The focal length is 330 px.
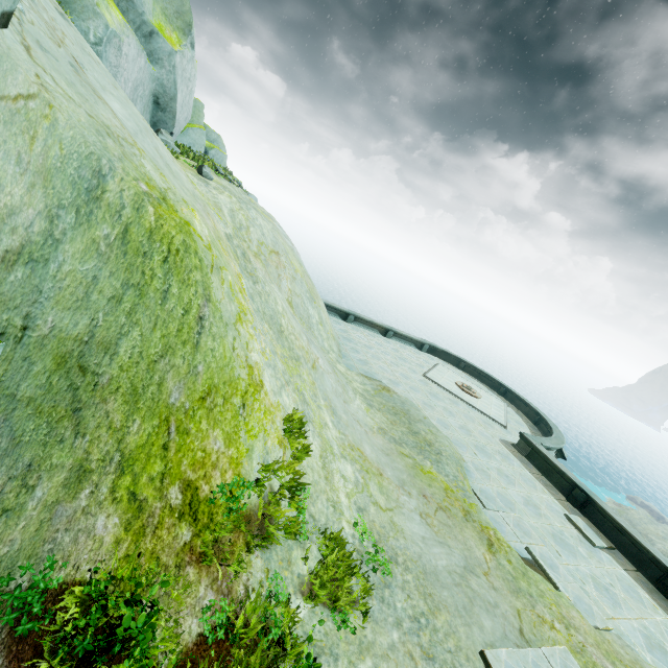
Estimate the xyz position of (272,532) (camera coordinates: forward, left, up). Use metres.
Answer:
(5.29, 0.97, -3.15)

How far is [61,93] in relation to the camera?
145 inches

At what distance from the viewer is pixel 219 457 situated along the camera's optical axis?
4805 mm

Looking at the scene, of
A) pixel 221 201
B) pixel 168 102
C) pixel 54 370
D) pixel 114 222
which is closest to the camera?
pixel 54 370

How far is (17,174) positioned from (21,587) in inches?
156

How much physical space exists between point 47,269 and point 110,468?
227 cm

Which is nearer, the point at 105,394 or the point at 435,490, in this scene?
the point at 105,394

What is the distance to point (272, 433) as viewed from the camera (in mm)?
5828

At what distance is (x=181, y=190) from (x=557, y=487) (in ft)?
61.6

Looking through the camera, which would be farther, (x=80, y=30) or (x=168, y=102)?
(x=168, y=102)

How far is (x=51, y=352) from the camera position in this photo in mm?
3570

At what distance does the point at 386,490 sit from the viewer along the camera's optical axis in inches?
338

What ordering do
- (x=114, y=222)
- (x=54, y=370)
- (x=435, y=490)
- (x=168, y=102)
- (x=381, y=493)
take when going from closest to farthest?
(x=54, y=370) → (x=114, y=222) → (x=381, y=493) → (x=435, y=490) → (x=168, y=102)

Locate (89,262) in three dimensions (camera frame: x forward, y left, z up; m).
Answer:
(3.73, 2.74, 0.80)

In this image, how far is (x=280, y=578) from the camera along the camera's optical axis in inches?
196

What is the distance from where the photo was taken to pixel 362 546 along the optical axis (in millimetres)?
6672

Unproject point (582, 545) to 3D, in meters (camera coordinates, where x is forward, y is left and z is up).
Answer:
(12.02, -8.96, -7.60)

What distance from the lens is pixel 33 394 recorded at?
3492mm

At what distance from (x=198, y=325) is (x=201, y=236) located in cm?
143

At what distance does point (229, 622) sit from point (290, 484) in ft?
5.89

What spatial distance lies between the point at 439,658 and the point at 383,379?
12.9 m

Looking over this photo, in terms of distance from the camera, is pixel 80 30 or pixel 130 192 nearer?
pixel 130 192

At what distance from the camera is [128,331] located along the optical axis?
396cm
